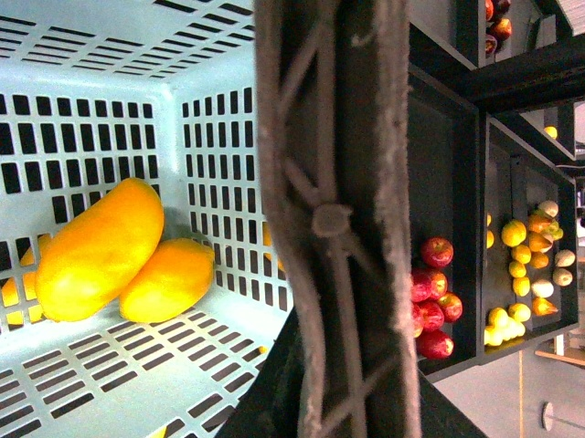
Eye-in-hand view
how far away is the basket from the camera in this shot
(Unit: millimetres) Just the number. 255
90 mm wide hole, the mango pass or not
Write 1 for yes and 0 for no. 1
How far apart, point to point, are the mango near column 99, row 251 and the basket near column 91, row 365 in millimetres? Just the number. 84
